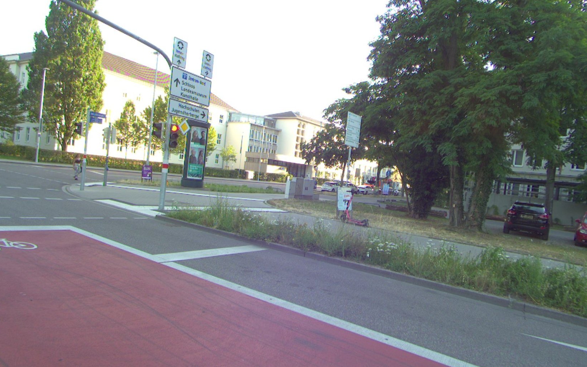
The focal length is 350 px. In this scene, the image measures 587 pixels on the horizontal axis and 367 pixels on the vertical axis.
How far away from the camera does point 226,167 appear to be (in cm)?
6248

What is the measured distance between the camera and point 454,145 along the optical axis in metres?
13.9

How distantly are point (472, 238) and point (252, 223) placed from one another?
8415 mm

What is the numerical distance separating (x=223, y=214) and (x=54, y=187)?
437 inches

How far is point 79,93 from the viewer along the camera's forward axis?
37.4 meters

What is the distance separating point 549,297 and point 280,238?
558cm

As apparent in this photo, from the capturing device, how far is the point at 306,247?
823 cm

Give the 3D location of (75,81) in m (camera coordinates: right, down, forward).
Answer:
(-24.29, -10.89, 39.49)

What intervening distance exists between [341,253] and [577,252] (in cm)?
1059

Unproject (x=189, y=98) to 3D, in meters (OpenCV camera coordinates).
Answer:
(-3.78, -2.96, 12.86)

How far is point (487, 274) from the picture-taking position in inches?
261

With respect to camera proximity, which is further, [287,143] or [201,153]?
[287,143]

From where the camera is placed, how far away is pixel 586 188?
26.4 metres

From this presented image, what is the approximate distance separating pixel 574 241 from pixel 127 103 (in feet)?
154

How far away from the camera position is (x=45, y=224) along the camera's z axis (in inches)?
304

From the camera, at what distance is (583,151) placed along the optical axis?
24.8m

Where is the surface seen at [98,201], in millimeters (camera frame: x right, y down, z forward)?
(-7360, 643, 13368)

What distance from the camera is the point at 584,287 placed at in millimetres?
5990

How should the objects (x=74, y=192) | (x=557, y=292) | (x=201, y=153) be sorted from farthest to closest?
(x=201, y=153), (x=74, y=192), (x=557, y=292)

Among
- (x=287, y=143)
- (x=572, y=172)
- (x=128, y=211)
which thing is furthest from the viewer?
(x=287, y=143)

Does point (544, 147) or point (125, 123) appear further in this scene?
point (125, 123)

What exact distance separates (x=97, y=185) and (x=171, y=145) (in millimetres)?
30165

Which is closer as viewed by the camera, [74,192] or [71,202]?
[71,202]
